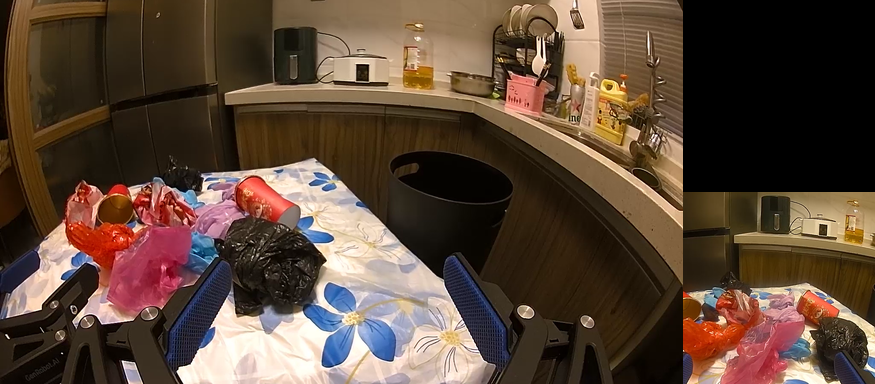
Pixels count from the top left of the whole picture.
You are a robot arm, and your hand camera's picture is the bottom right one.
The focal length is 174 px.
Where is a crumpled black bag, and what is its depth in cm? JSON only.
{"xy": [842, 341], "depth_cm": 24.4}
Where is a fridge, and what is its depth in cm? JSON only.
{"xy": [690, 206], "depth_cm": 79.8}
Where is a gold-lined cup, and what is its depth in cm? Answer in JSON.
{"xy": [684, 307], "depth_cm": 36.7}
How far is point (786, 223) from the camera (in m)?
1.176
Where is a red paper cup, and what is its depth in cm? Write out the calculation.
Position in the image: (816, 310)
Edge pixels: (809, 321), (823, 299)
Size in the image = sqrt((823 - 809)^2 + (321 - 299)^2) = 26 px
True size ≈ 5.5 cm
Distance = focal length * true size / size in the image = 174 * 5.5 / 26 = 36.8 cm
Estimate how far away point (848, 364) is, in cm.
9.2
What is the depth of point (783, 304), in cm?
41.0
